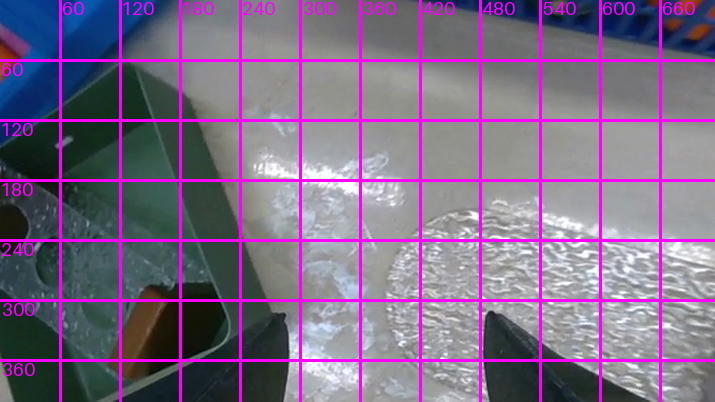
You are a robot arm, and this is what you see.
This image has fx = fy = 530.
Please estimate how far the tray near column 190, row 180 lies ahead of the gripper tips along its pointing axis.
~0.185 m
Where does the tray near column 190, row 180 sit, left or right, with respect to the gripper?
left
